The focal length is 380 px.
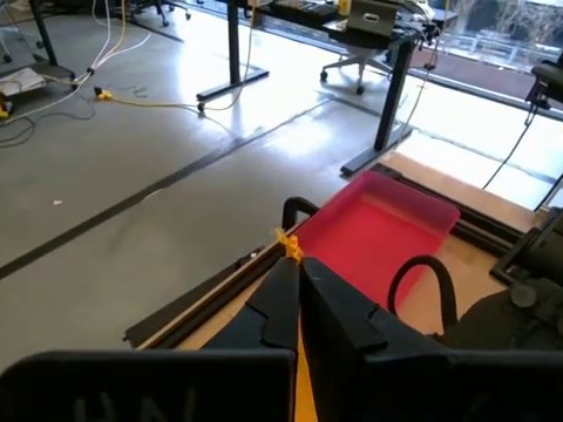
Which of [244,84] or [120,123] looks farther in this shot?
[244,84]

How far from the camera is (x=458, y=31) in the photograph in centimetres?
335.8

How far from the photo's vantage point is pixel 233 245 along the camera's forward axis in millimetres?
1806

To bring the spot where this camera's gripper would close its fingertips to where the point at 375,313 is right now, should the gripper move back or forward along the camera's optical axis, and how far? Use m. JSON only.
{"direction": "back", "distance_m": 0.037}

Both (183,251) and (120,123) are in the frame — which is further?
(120,123)

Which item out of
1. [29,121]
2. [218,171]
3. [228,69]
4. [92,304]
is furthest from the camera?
[228,69]

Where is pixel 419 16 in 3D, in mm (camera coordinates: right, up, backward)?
(790, 1117, -2227)

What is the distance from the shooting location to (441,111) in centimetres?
311.0

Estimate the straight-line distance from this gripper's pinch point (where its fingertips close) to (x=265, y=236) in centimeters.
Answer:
177.0

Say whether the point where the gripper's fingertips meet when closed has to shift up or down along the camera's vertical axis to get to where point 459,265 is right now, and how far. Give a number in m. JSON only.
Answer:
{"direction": "down", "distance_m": 0.073}

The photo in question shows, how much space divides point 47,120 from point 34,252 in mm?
1345

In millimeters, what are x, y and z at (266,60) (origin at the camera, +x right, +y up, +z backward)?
(-146, 1439, -3634)

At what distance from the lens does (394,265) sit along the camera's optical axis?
649mm

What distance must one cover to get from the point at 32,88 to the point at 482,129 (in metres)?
3.43

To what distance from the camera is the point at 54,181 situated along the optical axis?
6.797 ft

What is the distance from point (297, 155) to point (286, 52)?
1.83 meters

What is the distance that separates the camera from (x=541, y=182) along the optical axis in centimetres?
244.0

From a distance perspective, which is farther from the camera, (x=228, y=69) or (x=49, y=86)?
(x=228, y=69)

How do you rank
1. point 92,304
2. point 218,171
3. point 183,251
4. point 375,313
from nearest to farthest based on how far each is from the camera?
point 375,313
point 92,304
point 183,251
point 218,171

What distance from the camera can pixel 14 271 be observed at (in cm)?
158.0

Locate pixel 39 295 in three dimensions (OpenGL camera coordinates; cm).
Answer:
(-99.5, -34.9, -149.2)

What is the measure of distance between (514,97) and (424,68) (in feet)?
2.53

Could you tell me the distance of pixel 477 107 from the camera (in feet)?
10.49

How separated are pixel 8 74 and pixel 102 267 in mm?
2300

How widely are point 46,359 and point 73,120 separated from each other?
9.960ft

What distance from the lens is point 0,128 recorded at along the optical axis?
2.46m

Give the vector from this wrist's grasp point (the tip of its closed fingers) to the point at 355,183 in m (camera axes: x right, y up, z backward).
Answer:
(0.137, 0.073, -0.628)
